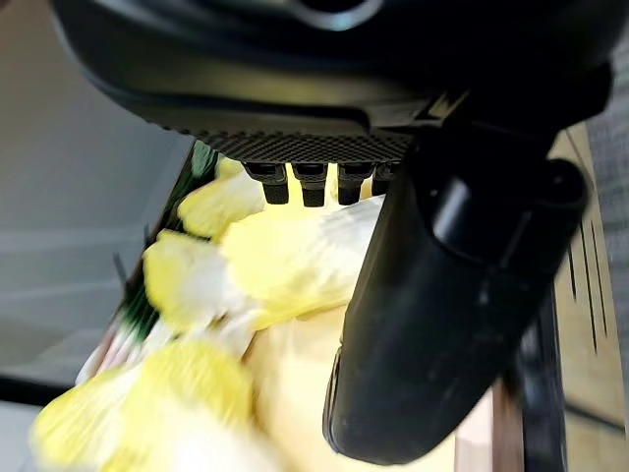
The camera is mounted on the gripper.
Give me the range from the camera to the point at (363, 274). Answer in mm. Answer in a sentence.
From the lens, the point at (363, 274) is about 83 mm away.

Is the point at (416, 397) nearer to the point the photo was taken from than the point at (588, 440)?
yes

Which one is closer to the lens, the point at (365, 136) or the point at (606, 431), in this image? Answer in a sentence.
Between the point at (606, 431) and the point at (365, 136), the nearer to the camera turns out to be the point at (365, 136).

Could you check if the point at (359, 444) is closer to the camera than 40 mm?
no

distance the point at (365, 136) and the point at (588, 440)
Answer in mm. Reply in plain English.
Straight-line distance, the point at (365, 136) to the point at (588, 440): 283 mm.

